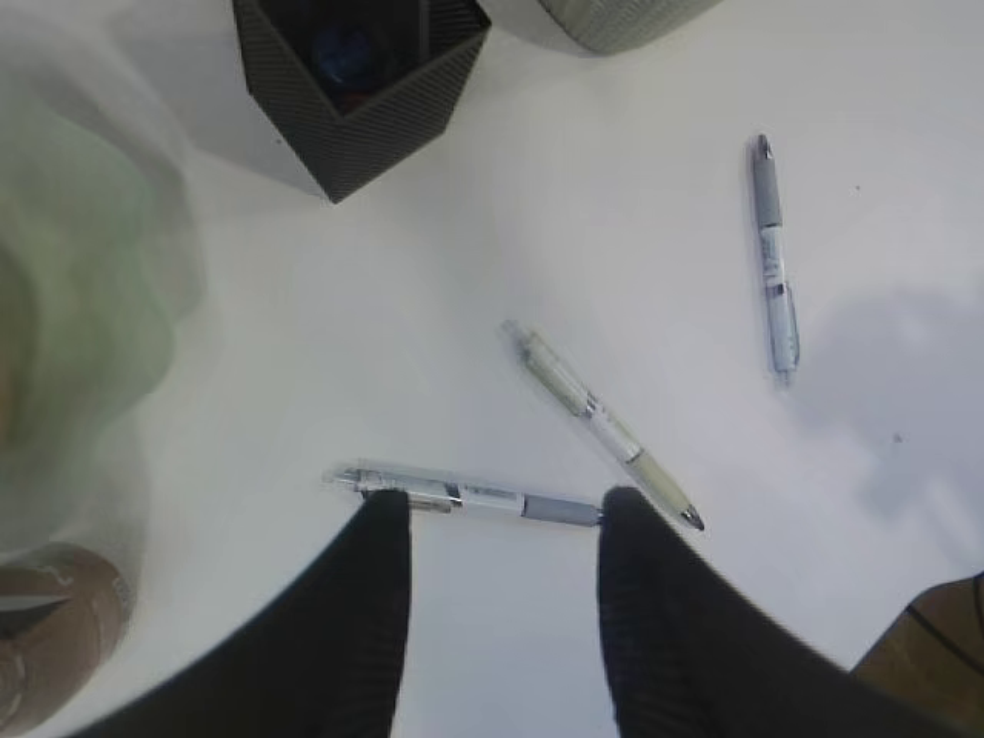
* **forward gap from the gripper tips along the gripper's axis to the pen holder at (360, 80) (millimeters):** 292
* **required lateral move for the pen holder at (360, 80):** left
* **wrist-cam vertical offset from the gripper's centerline to the pen holder at (360, 80) (millimeters; use signs: + is up):** +60
